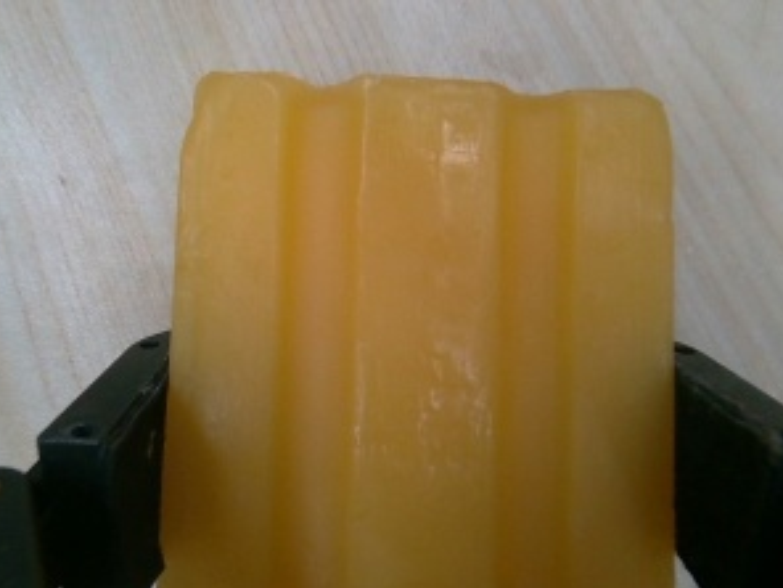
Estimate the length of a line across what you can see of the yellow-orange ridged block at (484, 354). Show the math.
Actual span ~ 6.2 cm
Endpoints: (173, 354), (670, 354)
Span in the image = 670 - 173 = 497 px
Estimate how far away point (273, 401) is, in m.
0.070
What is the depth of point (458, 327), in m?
0.067
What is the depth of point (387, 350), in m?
0.066
